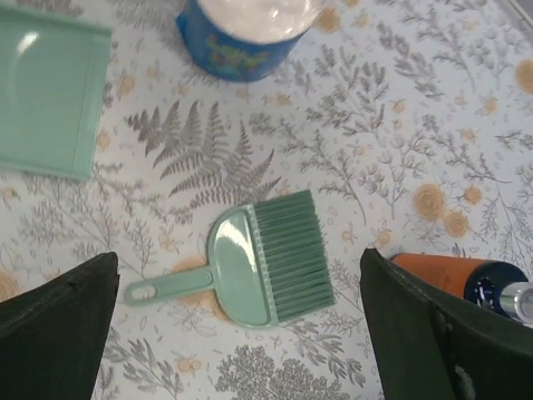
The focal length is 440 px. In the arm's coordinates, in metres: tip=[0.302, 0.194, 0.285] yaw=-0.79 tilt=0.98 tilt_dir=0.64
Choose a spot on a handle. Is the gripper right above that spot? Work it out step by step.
Handle: at (180, 284)
Where the gripper would land: (184, 253)
Gap right in the image: about -0.003 m
Gap up in the image: about -0.029 m
Image right, in the arm's axes = (cos(yaw), sin(yaw)) = (cos(-0.79), sin(-0.79)) = (0.704, -0.710)
Image up, in the arm's axes = (-sin(yaw), cos(yaw)) = (0.710, 0.704)
Move = gap right * image right + gap up * image up = -0.003 * (0.704, -0.710) + (-0.029) * (0.710, 0.704) = (-0.023, -0.018) m
Target = tip + move = (0.302, 0.194) + (-0.023, -0.018) = (0.279, 0.176) m
Length of the move = sqrt((-0.023)^2 + (-0.018)^2) = 0.029 m
Lined up (within 0.02 m)? 0.029 >= 0.02, so no
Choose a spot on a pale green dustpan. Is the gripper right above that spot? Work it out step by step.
Pale green dustpan: at (13, 78)
Where the gripper would land: (184, 253)
Gap right in the image: about -0.155 m
Gap up in the image: about 0.155 m
Image right, in the arm's axes = (cos(yaw), sin(yaw)) = (cos(-0.79), sin(-0.79)) = (0.704, -0.710)
Image up, in the arm's axes = (-sin(yaw), cos(yaw)) = (0.710, 0.704)
Move = gap right * image right + gap up * image up = -0.155 * (0.704, -0.710) + 0.155 * (0.710, 0.704) = (0.001, 0.219) m
Target = tip + move = (0.302, 0.194) + (0.001, 0.219) = (0.303, 0.413) m
Length of the move = sqrt(0.001^2 + 0.219^2) = 0.219 m
Lined up (within 0.02 m)? 0.219 >= 0.02, so no
